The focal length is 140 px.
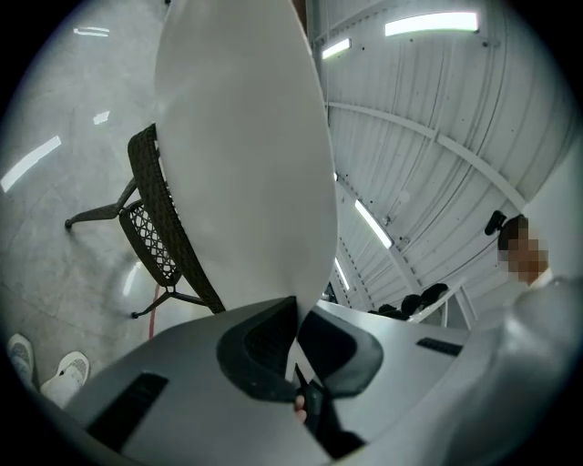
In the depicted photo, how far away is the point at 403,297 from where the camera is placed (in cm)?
238.6
